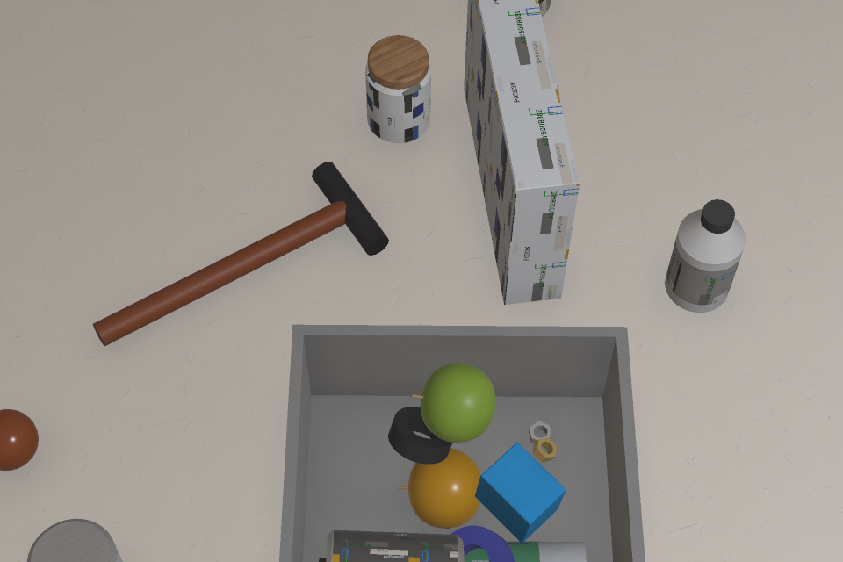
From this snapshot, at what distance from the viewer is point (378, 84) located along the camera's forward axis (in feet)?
5.077

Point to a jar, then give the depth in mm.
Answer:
[398,89], 1539 mm

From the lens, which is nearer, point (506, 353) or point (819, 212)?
point (506, 353)

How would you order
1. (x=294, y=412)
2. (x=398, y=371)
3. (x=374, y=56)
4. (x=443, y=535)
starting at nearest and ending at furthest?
1. (x=443, y=535)
2. (x=294, y=412)
3. (x=398, y=371)
4. (x=374, y=56)

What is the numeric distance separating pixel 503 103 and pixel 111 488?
0.508 meters

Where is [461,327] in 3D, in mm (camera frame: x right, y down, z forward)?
(36, 41, 1362)

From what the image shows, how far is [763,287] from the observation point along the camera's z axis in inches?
60.12

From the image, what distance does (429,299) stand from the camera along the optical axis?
1518mm

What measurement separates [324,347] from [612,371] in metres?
0.263

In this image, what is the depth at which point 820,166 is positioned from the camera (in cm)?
160.7

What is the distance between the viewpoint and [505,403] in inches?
57.22

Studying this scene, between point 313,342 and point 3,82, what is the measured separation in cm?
53.5

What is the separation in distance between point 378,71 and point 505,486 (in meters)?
0.473

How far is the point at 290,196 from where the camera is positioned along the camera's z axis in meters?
1.583

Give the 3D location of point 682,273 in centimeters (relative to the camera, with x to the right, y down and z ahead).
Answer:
(25.3, -0.7, 147.0)

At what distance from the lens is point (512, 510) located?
1285mm

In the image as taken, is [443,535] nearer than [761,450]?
Yes

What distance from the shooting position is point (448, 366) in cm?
131.9
